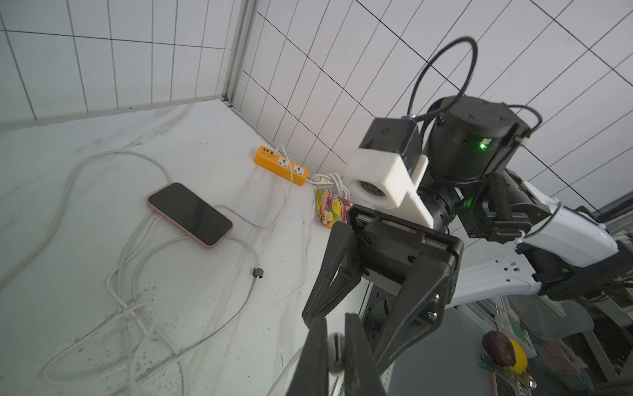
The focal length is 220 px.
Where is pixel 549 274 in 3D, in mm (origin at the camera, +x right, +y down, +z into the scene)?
(360, 114, 360)

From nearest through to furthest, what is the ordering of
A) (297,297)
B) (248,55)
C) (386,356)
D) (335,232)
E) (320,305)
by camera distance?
1. (386,356)
2. (320,305)
3. (335,232)
4. (297,297)
5. (248,55)

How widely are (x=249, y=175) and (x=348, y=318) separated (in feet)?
1.83

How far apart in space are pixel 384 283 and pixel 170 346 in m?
0.33

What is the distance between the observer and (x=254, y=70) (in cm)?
70.4

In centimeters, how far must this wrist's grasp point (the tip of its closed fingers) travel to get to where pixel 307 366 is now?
3.0

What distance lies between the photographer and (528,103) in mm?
472

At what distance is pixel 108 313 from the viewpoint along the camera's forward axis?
1.003 ft

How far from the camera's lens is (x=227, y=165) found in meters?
0.57

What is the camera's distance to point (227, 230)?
456mm

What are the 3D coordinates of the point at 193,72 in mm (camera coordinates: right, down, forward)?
(-380, -334, 625)

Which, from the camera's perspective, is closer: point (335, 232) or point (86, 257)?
point (335, 232)

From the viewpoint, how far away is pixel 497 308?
32.36 inches

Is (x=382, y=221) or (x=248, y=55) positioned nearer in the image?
(x=382, y=221)

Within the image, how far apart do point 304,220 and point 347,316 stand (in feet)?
1.70

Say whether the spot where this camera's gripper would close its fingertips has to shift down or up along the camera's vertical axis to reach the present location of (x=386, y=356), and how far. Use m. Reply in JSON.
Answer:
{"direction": "down", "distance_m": 0.039}

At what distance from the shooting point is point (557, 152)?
488mm

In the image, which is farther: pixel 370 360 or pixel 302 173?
pixel 302 173

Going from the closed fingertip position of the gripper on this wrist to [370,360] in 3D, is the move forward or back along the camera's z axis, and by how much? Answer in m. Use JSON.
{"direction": "back", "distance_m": 0.027}

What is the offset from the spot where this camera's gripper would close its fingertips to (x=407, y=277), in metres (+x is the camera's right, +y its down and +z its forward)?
(0.056, 0.001, 0.061)

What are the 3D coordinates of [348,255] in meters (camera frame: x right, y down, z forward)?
(0.017, 0.043, 0.180)

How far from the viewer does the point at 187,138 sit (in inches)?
21.98

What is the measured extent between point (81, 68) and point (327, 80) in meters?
0.52

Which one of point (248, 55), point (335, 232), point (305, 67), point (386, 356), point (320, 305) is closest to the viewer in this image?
point (386, 356)

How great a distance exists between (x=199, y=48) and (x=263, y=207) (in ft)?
1.45

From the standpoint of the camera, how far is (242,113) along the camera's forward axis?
0.79m

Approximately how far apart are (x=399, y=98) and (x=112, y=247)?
0.66 metres
